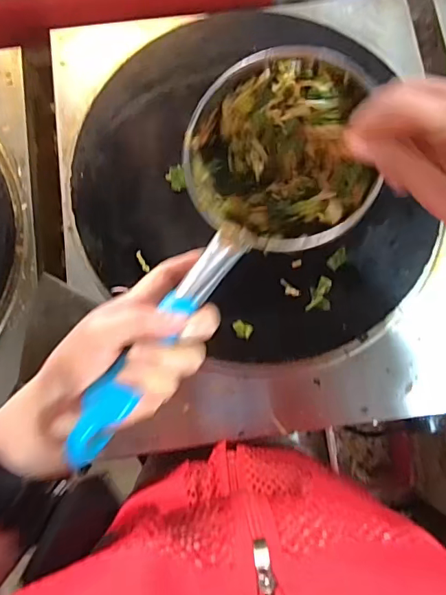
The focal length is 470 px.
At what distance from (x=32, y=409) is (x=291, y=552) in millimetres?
175

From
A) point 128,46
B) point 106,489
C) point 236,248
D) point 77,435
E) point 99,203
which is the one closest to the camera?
point 77,435

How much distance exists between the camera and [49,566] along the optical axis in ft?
0.969

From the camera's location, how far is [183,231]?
48.0 cm

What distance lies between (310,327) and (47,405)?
26.8 cm

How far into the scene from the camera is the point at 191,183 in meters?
0.385

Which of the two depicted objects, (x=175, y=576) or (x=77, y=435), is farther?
(x=77, y=435)

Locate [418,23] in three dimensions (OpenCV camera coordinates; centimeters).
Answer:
(25.1, -35.2, 57.3)

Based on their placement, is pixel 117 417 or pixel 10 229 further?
pixel 10 229

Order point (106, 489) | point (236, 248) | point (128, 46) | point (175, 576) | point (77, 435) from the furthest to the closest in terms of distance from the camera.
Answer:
point (128, 46) > point (236, 248) > point (106, 489) > point (77, 435) > point (175, 576)

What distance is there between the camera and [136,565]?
0.832 feet

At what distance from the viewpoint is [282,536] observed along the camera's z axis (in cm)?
27.7

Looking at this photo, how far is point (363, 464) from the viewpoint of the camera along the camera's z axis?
1197 millimetres

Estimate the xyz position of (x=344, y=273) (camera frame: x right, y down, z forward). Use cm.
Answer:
(12.5, -2.6, 48.7)

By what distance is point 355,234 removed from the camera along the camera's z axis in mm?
488

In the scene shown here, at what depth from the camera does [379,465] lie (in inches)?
46.27

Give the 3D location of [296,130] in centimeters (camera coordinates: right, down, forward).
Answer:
(6.4, -14.5, 39.4)

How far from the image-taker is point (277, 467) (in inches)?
17.39

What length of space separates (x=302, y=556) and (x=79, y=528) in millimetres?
137

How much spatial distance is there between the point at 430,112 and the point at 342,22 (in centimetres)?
40.3

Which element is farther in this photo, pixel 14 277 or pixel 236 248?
pixel 14 277

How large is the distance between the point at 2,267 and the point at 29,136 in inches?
6.18

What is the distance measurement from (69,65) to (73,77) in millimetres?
15
